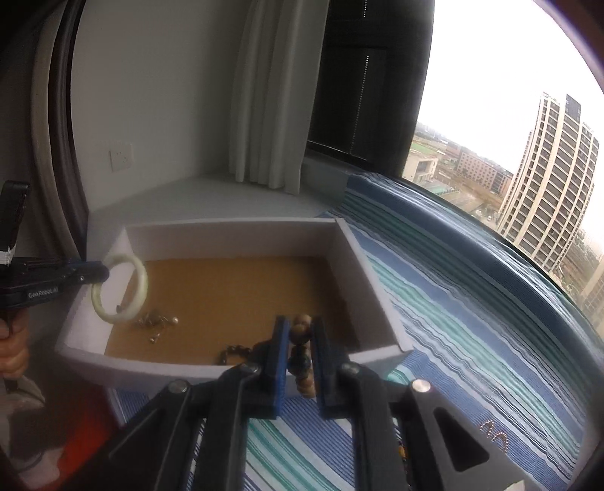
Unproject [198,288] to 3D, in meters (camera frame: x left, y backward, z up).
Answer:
(0.190, -0.406, -0.055)

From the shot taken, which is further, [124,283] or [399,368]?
[124,283]

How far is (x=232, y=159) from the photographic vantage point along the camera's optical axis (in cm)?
84.4

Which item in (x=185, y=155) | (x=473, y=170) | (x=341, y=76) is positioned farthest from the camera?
(x=185, y=155)

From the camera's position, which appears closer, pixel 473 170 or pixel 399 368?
pixel 399 368

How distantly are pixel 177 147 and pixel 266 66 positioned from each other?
45.8 centimetres

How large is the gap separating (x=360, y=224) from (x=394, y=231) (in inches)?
4.18

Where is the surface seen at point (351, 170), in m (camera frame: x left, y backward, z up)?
(-0.173, -0.714, 0.293)

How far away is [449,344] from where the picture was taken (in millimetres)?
371

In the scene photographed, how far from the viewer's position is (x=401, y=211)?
60.9 centimetres

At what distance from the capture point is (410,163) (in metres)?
0.680

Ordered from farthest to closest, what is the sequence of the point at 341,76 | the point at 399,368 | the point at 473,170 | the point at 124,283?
the point at 341,76 > the point at 473,170 > the point at 124,283 > the point at 399,368

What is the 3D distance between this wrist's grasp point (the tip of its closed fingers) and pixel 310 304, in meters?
0.291

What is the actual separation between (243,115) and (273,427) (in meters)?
0.855

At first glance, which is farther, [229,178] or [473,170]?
[229,178]

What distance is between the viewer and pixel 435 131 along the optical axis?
56.7 centimetres

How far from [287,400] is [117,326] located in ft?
1.024

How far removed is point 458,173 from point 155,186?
1.074 meters

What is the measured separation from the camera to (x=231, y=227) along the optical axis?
450 millimetres

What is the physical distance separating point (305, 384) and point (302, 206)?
0.639m

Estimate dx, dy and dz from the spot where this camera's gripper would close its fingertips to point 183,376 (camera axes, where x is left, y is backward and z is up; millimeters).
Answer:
(121, -67, -84)

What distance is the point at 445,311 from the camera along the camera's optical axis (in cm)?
43.9

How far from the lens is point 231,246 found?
476 millimetres

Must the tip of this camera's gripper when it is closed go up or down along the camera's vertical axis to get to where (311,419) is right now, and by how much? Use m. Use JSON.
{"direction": "down", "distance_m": 0.179}

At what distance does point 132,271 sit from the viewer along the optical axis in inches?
16.30

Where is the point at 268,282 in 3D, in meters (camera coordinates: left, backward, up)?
(0.058, -0.445, -0.044)

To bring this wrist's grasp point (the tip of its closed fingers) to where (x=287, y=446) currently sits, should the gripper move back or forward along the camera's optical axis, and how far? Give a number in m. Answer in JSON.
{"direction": "forward", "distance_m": 0.097}
